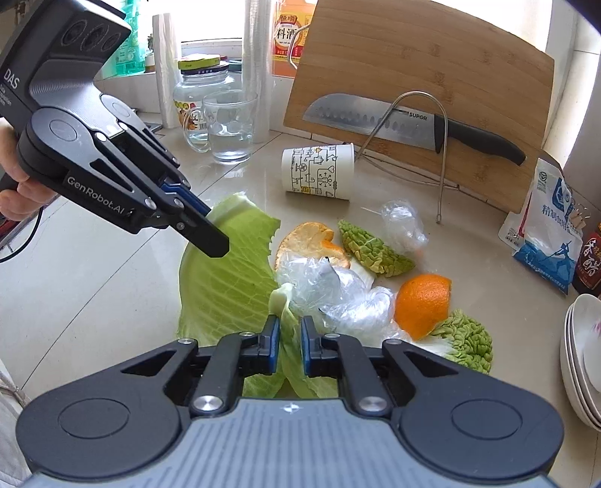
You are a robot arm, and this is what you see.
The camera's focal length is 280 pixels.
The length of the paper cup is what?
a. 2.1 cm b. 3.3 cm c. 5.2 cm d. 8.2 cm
d. 8.2 cm
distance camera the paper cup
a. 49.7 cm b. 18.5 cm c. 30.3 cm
c. 30.3 cm
